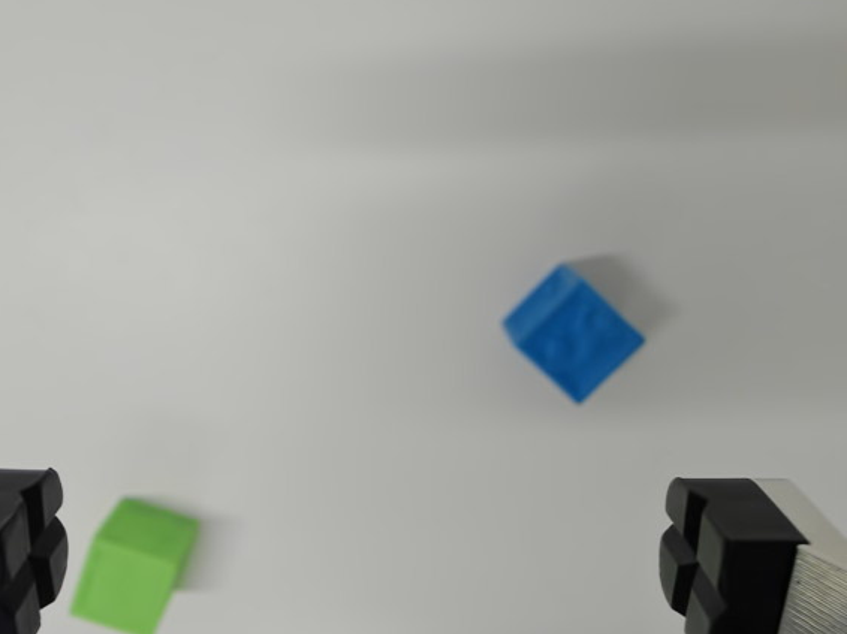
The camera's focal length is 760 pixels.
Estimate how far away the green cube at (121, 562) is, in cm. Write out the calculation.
Physical size: about 5.5 cm
Opposite edges: (89, 550), (178, 584)
Size in the image = sqrt((178 - 89)^2 + (584 - 550)^2) = 95 px
Depth = focal length * physical size / size in the image = 760 * 5.5 / 95 = 44.0 cm
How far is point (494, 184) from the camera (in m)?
0.451
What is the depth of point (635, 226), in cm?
45.8
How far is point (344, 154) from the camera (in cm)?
43.9
